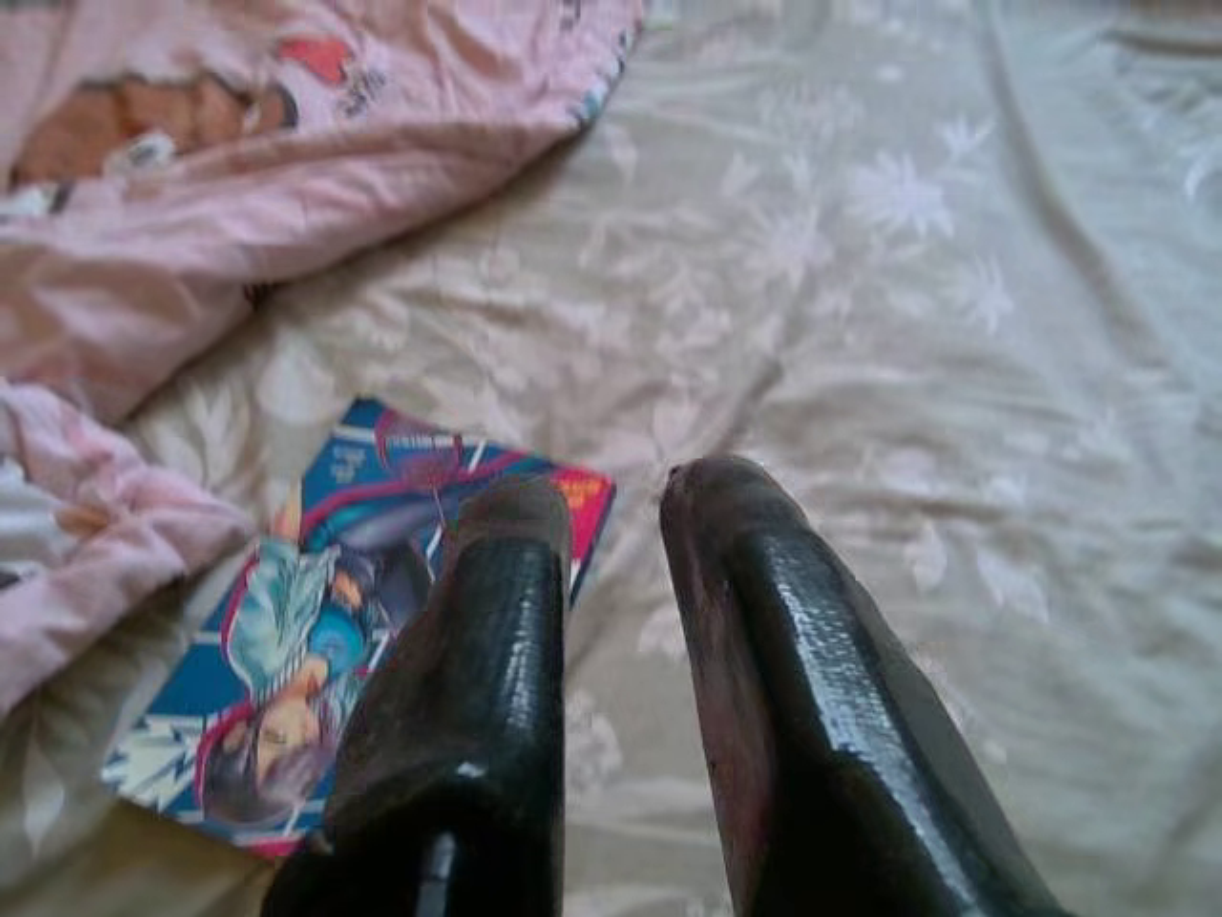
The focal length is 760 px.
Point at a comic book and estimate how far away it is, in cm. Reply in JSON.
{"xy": [344, 629], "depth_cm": 33.8}
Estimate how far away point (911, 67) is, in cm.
63.0
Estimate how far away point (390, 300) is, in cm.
46.7
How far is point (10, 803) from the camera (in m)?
0.305
